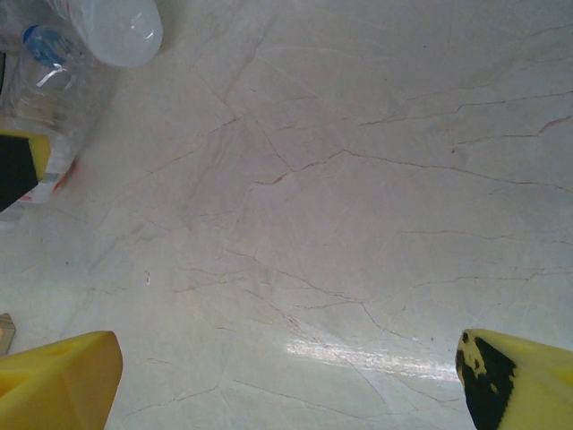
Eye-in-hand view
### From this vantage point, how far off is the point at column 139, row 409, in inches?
approximately 12.7 in

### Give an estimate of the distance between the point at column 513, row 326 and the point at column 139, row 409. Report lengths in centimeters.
approximately 31.6 cm

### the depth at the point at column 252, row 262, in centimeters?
approximately 24.0 cm

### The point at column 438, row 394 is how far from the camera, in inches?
approximately 7.1 in

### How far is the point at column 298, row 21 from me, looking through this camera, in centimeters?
approximately 20.8 cm

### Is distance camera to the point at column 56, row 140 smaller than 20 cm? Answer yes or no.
no

